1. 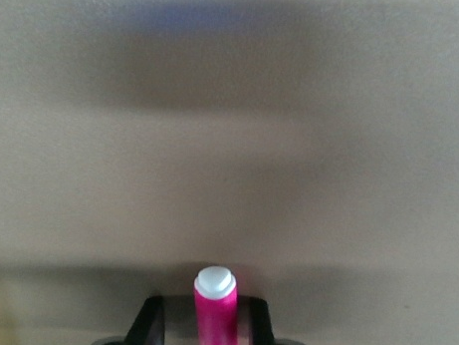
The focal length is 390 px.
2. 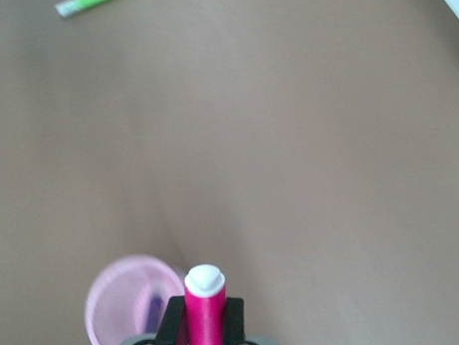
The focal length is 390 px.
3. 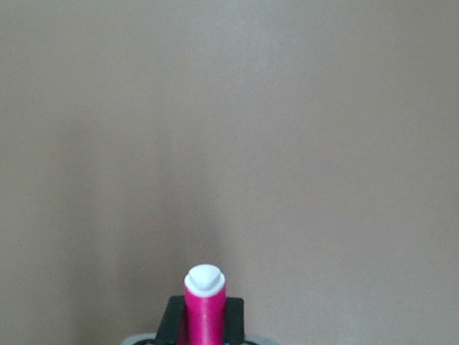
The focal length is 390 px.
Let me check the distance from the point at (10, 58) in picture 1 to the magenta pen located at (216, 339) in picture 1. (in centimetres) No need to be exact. 12
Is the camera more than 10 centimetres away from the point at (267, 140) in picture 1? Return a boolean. True
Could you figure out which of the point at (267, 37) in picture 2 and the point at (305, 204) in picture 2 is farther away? point at (267, 37) in picture 2
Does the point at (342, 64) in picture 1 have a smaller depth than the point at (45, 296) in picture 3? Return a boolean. True
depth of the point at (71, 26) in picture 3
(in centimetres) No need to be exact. 43
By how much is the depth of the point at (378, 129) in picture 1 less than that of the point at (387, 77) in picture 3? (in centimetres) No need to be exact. 27
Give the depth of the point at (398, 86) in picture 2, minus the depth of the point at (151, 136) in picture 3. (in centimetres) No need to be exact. 9
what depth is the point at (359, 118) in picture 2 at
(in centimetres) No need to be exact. 46
